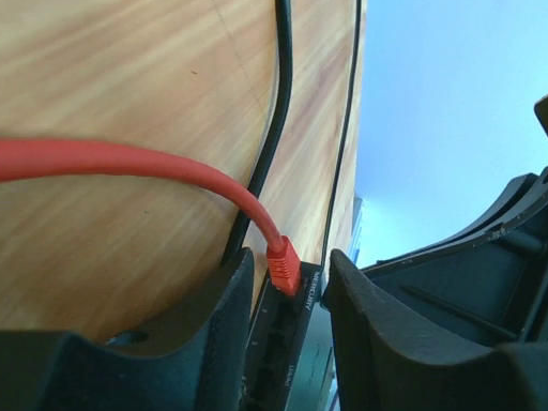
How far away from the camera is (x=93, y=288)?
0.277ft

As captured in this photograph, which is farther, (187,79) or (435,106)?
(435,106)

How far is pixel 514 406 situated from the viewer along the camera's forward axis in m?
0.030

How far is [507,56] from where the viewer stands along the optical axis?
0.379 metres

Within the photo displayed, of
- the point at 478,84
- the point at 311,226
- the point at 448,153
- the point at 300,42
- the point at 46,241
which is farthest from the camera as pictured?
the point at 448,153

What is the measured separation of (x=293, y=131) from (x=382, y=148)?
0.311 m

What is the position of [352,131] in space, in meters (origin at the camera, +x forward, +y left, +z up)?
(0.370, -0.070, 0.066)

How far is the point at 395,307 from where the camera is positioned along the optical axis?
0.302 feet

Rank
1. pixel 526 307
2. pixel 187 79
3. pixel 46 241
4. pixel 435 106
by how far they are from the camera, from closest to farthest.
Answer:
pixel 46 241, pixel 187 79, pixel 526 307, pixel 435 106

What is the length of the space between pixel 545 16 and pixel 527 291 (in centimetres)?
30.3

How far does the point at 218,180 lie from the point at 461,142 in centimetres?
40.7

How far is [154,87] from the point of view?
92 mm

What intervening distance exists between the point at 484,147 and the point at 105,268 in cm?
45.3

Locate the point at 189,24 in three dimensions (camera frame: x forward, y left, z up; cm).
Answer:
(10.1, 2.0, 4.4)

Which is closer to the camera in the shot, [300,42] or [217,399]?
[217,399]

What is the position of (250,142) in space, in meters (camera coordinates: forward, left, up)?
(0.151, 0.008, 0.023)

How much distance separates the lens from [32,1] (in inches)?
2.44

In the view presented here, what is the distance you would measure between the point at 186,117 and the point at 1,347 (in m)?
0.081

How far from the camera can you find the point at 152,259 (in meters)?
0.103

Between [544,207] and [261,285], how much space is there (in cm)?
12.3

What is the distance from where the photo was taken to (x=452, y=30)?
0.379 m

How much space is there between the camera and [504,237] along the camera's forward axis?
0.167m
